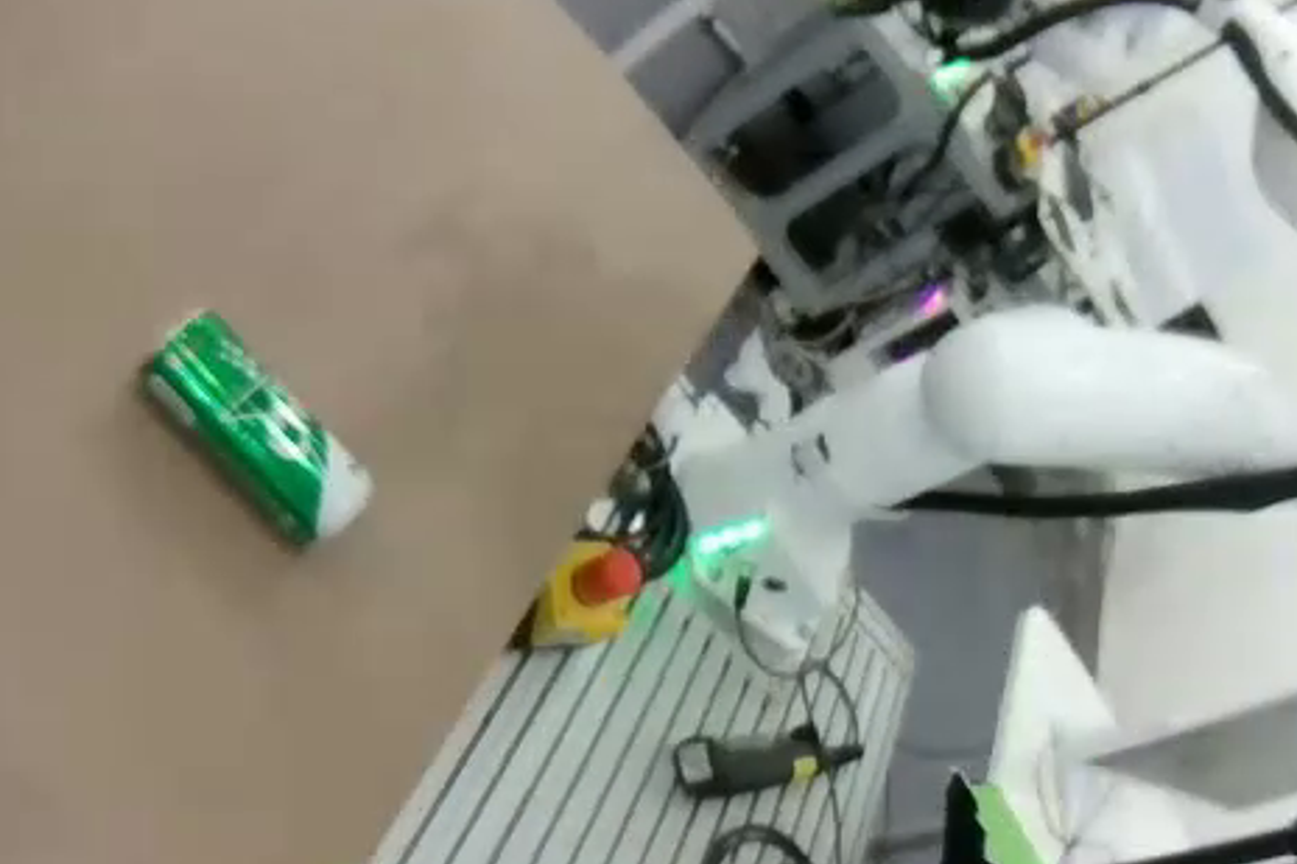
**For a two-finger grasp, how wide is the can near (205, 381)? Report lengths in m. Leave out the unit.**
0.051

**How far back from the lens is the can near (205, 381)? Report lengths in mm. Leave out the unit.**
473

